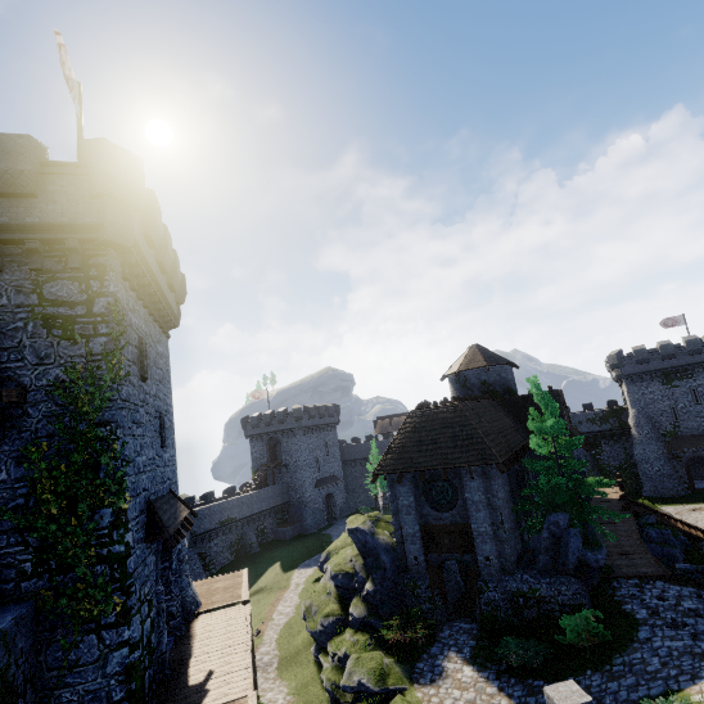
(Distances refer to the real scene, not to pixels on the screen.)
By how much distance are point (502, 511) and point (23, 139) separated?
23495 millimetres

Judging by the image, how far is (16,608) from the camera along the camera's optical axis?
34.4ft

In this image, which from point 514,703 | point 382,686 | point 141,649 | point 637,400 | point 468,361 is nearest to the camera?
point 141,649

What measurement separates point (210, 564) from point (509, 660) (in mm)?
39291

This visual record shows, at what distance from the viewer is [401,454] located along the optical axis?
22.8 metres

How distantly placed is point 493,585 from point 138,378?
18169 mm

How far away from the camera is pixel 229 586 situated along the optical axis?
2155cm

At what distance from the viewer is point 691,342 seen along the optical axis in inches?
1768

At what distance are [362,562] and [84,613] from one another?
15.0m

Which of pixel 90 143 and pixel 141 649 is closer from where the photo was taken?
pixel 141 649

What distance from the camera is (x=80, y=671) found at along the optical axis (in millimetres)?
10950

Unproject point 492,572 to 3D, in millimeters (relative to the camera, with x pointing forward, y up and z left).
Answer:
(19589, -10656, -6828)

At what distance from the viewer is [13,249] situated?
501 inches

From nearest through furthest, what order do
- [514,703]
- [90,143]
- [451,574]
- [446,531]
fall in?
[90,143], [514,703], [446,531], [451,574]

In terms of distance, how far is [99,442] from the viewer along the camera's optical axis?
12.2 m

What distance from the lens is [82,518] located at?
11543 mm

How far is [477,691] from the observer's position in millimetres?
15630

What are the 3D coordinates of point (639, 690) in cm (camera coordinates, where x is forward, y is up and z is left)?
(1254, -1062, -902)

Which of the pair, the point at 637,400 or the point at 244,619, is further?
the point at 637,400

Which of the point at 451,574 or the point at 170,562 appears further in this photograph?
the point at 451,574

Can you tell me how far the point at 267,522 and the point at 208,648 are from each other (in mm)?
41740

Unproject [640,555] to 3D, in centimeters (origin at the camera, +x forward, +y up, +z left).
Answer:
(2037, -1039, -1472)

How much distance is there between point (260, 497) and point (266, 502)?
1.40 metres
